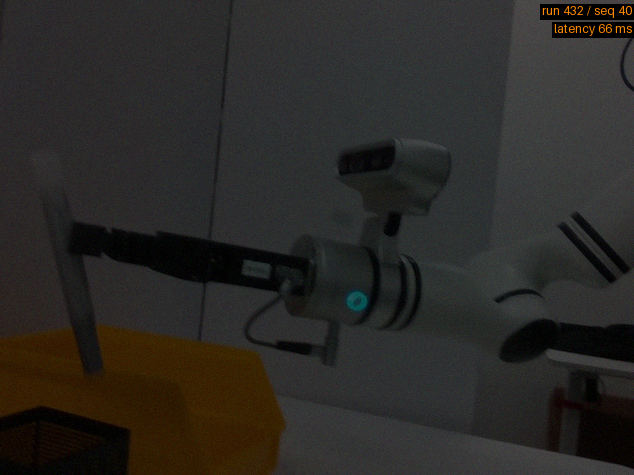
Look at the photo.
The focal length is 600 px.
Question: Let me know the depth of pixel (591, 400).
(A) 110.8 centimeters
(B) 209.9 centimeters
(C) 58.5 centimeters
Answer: (B) 209.9 centimeters

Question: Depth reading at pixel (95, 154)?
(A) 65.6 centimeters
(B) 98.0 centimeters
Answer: (A) 65.6 centimeters

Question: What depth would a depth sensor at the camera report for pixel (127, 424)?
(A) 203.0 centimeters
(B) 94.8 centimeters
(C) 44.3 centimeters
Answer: (C) 44.3 centimeters

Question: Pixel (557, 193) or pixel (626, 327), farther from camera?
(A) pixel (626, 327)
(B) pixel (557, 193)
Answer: (B) pixel (557, 193)

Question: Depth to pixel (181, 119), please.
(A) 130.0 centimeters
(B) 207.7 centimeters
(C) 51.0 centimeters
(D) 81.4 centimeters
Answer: (D) 81.4 centimeters

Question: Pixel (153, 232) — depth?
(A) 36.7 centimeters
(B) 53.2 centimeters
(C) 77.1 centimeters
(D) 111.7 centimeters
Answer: (C) 77.1 centimeters

